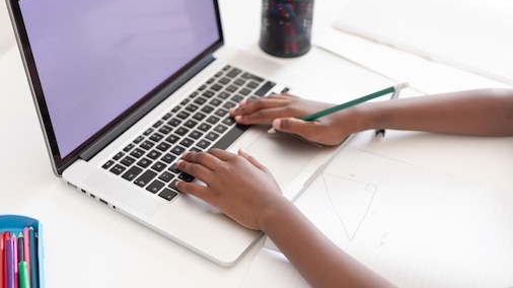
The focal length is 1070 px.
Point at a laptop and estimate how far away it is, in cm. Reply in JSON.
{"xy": [146, 77], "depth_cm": 123.4}
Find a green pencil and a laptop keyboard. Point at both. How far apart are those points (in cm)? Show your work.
Green pencil: at (351, 103), depth: about 116.4 cm
Laptop keyboard: at (188, 132), depth: about 120.2 cm
Gap across the image: about 18.1 cm
Depth gap = 120.2 - 116.4 = 3.8 cm
Straight-line distance = sqrt(gap across the image^2 + depth gap^2) = sqrt(18.1^2 + 3.8^2) = 18.5 cm
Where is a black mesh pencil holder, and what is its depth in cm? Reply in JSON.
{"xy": [286, 23], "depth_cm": 130.8}
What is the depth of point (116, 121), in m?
1.198
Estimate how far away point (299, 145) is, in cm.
118.7
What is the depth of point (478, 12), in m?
1.378
